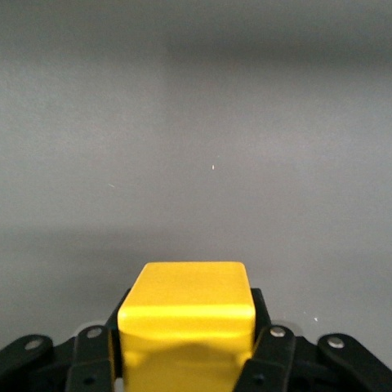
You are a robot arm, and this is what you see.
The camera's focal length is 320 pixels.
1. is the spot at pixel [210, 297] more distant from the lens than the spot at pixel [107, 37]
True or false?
false
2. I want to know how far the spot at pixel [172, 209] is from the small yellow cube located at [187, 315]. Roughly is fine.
28 cm
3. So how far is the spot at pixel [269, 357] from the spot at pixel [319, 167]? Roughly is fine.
32 cm
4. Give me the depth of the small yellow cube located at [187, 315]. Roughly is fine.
11 cm
